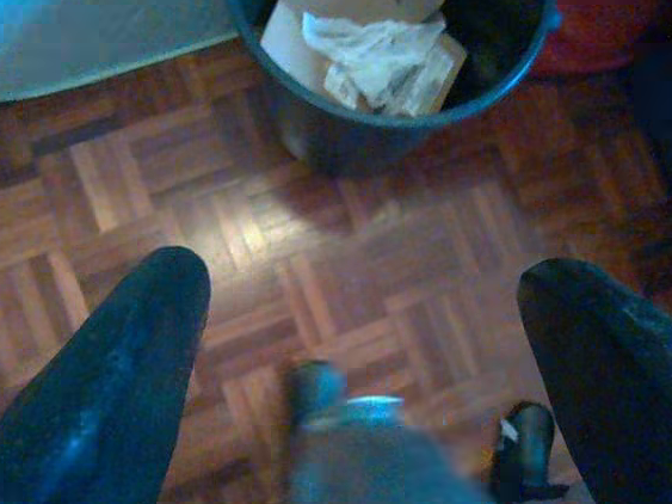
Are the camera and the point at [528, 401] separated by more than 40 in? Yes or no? No.
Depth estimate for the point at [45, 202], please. Around 23.4 in.
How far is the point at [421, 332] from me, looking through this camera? Around 24.6 in.
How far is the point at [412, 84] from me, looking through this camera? Around 18.3 in.
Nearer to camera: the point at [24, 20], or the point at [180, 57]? The point at [24, 20].
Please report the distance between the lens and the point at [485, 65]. Around 17.8 in.
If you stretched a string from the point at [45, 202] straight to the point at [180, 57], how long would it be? Around 9.9 in.
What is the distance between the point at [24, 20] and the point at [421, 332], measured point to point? Around 21.4 in.
